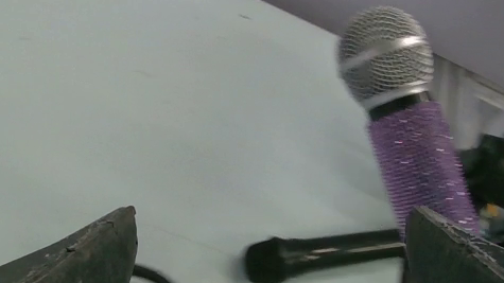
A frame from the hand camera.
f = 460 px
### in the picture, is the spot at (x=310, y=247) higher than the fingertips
No.

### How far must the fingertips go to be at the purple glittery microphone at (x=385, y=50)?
Distance is 12.9cm.

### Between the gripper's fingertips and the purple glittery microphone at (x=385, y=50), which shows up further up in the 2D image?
In the 2D image, the purple glittery microphone at (x=385, y=50) appears further up.

